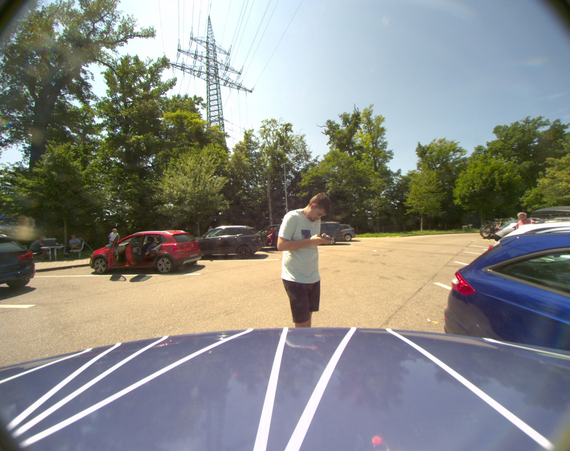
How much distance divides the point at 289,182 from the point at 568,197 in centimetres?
2558

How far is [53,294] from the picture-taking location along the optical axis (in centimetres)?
548

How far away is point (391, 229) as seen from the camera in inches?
1394

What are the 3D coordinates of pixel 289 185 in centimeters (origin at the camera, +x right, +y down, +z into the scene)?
(52, -630, 3020)

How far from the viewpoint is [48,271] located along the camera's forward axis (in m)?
8.04

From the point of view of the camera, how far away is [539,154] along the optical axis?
44.3 metres

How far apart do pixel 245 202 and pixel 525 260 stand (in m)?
23.1

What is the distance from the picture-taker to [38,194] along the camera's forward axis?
37.4ft

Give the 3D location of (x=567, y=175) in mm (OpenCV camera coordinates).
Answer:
(19541, -3626, 13898)

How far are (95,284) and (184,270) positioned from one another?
102 inches

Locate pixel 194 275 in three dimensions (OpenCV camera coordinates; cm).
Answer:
(-328, 169, 715)

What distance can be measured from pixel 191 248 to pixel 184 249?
1.04 ft

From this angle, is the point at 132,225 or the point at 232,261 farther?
the point at 132,225

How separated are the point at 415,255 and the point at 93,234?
26044mm

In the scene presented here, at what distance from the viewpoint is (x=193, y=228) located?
72.0ft

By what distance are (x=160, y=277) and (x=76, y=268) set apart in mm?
4984

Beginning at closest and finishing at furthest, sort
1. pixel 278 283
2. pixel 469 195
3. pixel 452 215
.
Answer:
pixel 278 283 → pixel 469 195 → pixel 452 215

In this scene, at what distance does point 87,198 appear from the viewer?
480 inches

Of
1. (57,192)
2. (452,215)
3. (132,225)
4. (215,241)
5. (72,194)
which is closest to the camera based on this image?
(215,241)

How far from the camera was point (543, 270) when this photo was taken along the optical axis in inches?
52.5

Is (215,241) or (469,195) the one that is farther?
(469,195)

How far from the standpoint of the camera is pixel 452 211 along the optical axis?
36229 mm

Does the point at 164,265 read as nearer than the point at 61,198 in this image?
Yes
